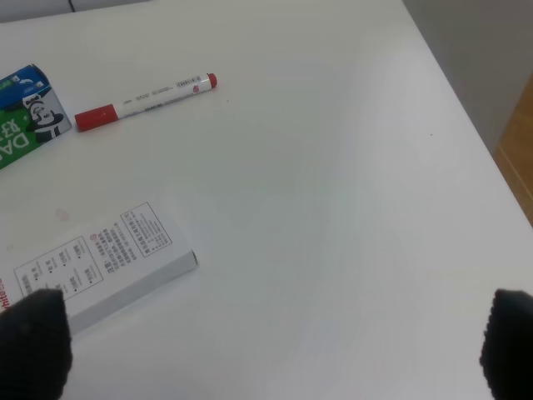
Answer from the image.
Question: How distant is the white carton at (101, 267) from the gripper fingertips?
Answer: 0.302 m

